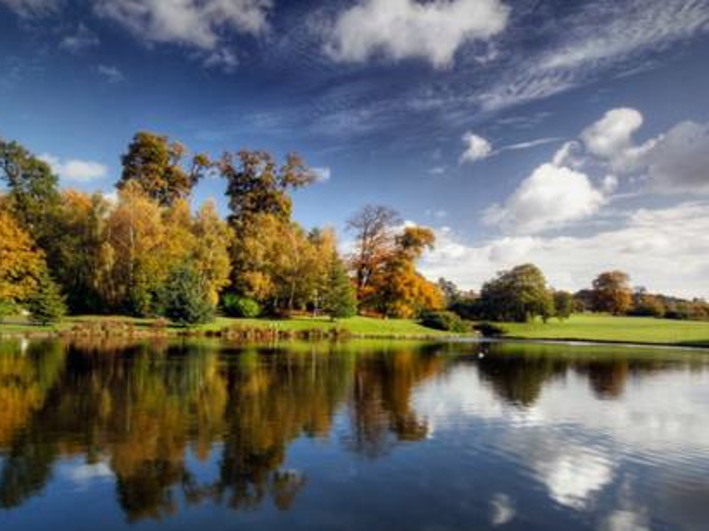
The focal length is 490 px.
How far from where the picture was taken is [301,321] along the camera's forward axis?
5283 cm

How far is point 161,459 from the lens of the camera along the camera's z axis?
880cm

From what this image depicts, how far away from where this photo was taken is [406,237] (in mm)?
60854

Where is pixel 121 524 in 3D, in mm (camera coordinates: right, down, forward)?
(-2978, 3322, 6254)

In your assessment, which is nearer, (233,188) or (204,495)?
(204,495)

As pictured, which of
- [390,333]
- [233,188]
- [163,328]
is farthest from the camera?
[233,188]

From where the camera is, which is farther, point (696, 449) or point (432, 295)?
point (432, 295)

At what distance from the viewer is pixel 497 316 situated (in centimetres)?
7260

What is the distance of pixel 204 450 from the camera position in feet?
30.8

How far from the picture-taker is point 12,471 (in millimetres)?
8047

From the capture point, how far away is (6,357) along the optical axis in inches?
893

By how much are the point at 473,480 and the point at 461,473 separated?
375mm

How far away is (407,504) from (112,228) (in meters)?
46.0

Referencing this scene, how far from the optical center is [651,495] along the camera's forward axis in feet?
25.8

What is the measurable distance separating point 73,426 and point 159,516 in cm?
563

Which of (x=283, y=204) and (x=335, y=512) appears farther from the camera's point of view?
(x=283, y=204)

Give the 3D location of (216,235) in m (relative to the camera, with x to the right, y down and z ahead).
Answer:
(-14.28, -3.10, 50.79)

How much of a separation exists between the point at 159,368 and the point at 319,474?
47.8ft

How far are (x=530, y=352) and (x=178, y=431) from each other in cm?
3060

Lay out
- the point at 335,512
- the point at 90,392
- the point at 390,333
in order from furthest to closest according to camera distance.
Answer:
1. the point at 390,333
2. the point at 90,392
3. the point at 335,512

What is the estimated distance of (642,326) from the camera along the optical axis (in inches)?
2448

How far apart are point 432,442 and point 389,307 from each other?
4904cm

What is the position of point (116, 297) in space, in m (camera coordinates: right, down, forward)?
(-22.72, 3.07, 46.76)
